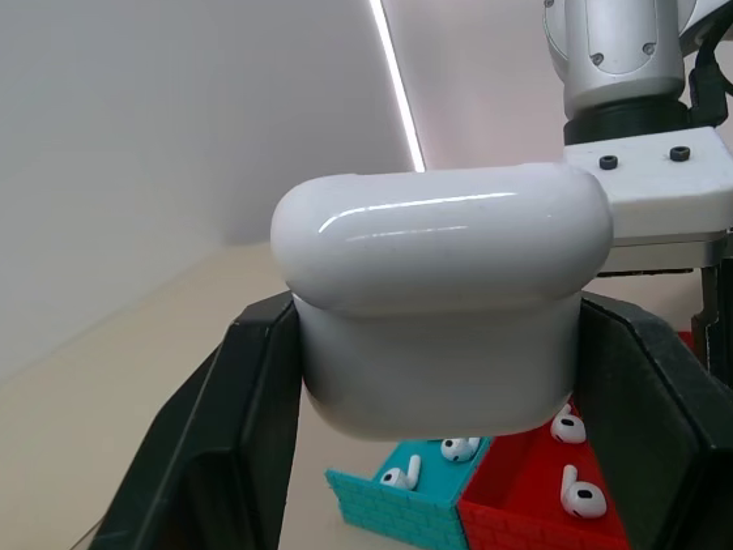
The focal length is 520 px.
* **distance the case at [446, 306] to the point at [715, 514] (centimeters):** 4.3
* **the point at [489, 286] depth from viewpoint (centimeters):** 7.3
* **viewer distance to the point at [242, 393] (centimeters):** 6.8
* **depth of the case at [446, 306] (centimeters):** 7.7
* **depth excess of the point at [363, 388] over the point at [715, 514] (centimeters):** 2.9
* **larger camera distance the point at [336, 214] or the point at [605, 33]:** point at [605, 33]
